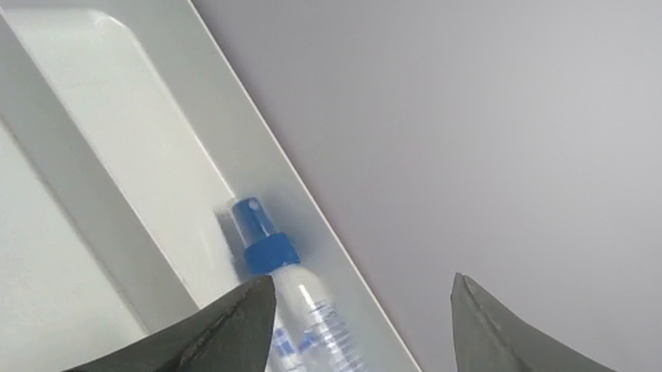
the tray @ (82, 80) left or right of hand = Left
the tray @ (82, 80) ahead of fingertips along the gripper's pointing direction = 11 cm
